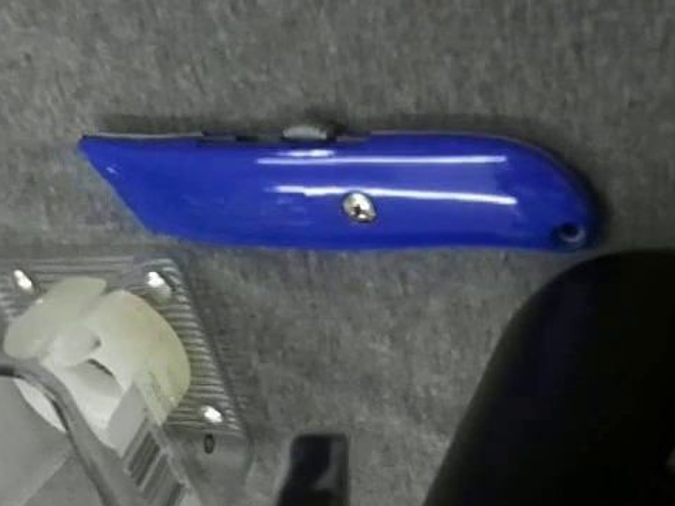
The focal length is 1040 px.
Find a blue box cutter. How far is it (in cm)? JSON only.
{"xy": [342, 190], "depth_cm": 26.0}
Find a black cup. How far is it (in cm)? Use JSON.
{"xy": [583, 406], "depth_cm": 20.6}
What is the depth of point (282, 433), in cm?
34.6
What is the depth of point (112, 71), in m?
0.278
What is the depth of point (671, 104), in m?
0.236
